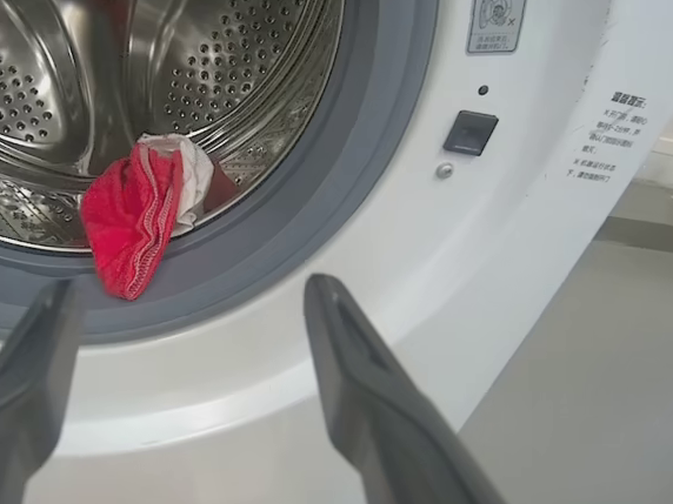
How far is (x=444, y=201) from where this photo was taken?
32.7 cm

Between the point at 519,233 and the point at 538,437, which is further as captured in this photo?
the point at 538,437

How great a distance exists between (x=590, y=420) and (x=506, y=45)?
768 mm

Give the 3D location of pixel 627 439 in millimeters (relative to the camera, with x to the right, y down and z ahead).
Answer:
(386, 254, 909)

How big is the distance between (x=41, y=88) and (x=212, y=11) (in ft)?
0.632

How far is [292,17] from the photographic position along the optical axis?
54.6cm

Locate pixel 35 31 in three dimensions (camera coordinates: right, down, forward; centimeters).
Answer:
(-29.5, -22.1, 50.5)

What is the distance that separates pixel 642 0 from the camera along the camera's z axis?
0.878ft

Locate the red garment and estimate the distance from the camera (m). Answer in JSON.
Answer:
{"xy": [132, 216], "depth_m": 0.347}

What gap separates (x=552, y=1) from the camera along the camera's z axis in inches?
10.65

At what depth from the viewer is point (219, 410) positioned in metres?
0.363

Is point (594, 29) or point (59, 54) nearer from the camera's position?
point (594, 29)

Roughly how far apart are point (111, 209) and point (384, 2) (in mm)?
212

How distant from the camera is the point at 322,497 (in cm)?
43.8

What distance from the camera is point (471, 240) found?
0.339m

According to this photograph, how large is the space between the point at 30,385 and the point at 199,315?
0.249 m

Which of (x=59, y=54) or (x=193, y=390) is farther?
(x=59, y=54)

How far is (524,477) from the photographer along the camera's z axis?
0.779 m
